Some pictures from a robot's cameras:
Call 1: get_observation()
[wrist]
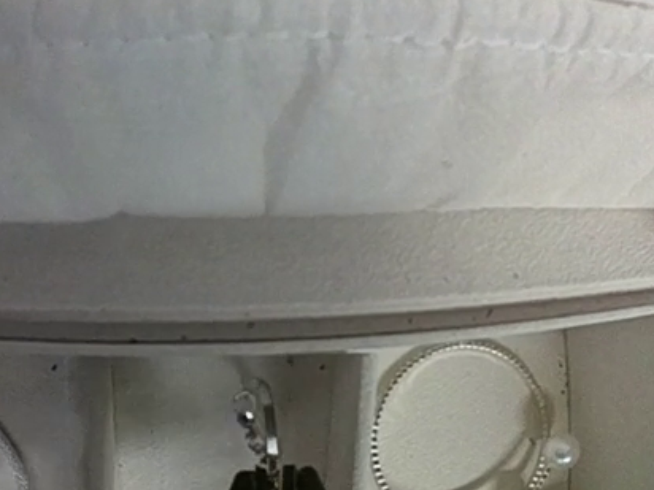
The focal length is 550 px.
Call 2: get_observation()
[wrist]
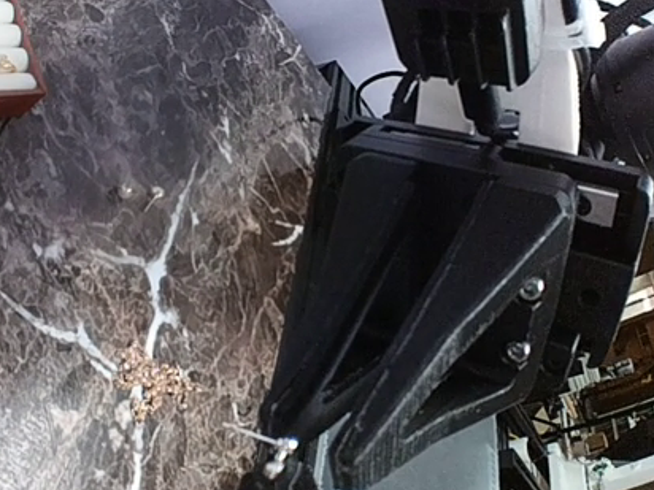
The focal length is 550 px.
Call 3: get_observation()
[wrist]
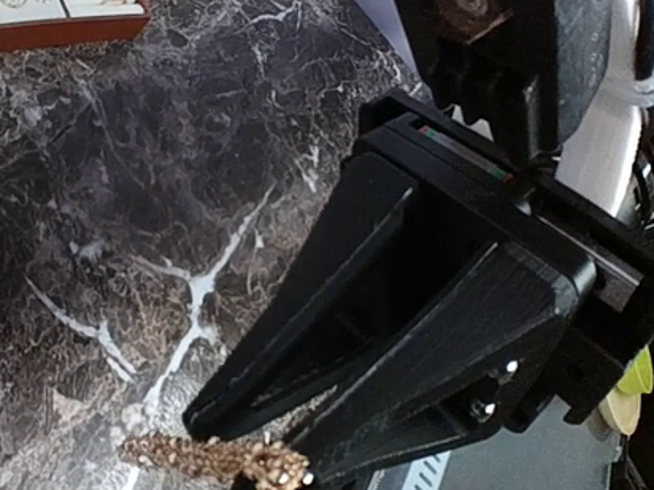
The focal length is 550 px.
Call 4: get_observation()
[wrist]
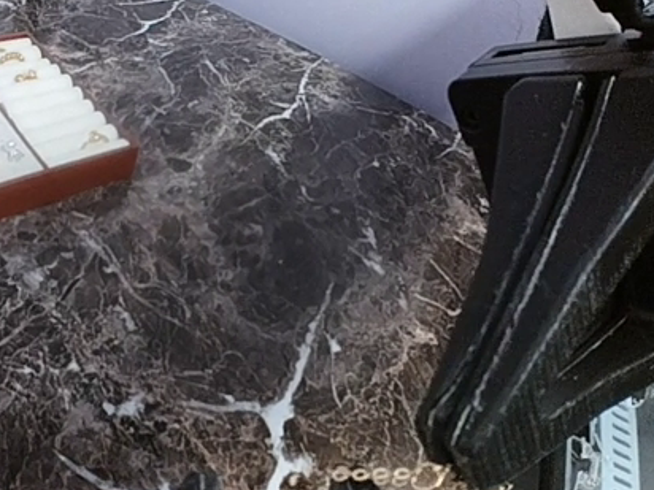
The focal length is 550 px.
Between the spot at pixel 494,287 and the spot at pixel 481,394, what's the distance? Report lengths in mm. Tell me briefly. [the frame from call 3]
Roughly 36 mm in a straight line.

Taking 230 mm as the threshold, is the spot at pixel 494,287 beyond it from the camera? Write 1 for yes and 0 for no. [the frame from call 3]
0

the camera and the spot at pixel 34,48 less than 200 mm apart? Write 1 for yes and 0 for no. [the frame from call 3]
0

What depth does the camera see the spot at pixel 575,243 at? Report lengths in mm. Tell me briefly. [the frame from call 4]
Roughly 84 mm from the viewpoint.

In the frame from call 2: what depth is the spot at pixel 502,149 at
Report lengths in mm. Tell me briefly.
Somewhere near 150 mm.

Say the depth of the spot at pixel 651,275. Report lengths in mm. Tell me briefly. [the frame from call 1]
About 109 mm from the camera.

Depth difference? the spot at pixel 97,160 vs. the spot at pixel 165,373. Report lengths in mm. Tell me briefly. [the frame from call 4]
Estimated 48 mm.

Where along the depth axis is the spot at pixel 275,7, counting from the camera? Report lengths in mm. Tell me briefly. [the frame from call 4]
Estimated at 626 mm.

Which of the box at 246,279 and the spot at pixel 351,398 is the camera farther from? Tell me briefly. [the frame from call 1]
I think the spot at pixel 351,398.

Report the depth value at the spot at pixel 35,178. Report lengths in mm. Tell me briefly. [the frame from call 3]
About 244 mm.

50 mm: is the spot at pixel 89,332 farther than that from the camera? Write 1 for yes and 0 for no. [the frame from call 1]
1

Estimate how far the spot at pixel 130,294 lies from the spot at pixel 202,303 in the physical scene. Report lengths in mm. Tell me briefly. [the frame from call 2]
Somewhere around 55 mm.

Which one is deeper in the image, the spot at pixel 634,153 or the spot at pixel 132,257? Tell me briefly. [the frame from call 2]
The spot at pixel 132,257 is further.

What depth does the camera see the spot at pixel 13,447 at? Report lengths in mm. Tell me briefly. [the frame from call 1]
It's roughly 126 mm from the lens.

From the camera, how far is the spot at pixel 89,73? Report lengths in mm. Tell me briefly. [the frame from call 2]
Estimated at 293 mm.

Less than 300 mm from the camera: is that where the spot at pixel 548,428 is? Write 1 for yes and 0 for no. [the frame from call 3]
0

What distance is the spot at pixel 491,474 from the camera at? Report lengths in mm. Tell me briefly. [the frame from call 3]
438 mm from the camera.

